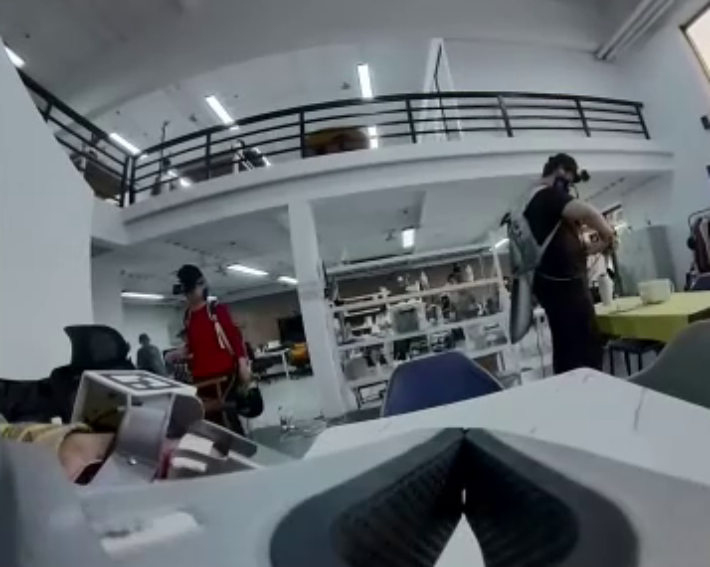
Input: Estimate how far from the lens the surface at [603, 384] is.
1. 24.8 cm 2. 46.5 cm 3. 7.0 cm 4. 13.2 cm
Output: 2. 46.5 cm
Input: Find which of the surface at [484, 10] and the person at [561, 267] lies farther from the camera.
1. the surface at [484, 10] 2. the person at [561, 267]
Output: 1. the surface at [484, 10]
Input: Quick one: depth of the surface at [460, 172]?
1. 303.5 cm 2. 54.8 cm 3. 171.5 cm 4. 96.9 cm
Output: 1. 303.5 cm
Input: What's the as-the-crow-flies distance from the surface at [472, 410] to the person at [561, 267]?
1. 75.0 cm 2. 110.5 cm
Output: 2. 110.5 cm
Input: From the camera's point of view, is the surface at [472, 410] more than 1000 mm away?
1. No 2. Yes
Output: 1. No
